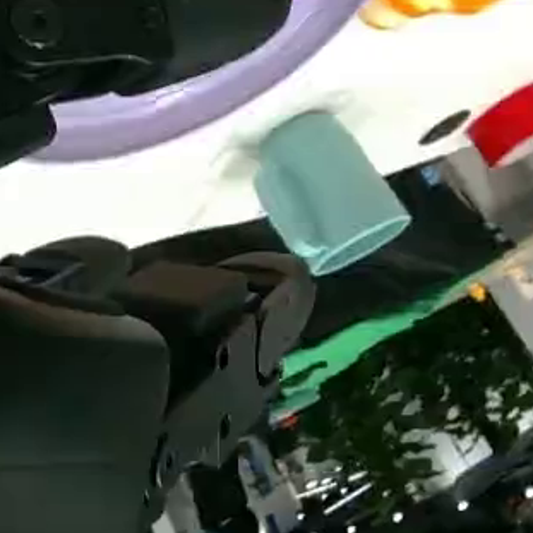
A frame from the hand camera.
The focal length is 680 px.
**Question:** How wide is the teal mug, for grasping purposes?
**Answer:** 80 millimeters

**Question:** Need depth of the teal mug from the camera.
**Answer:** 448 millimeters

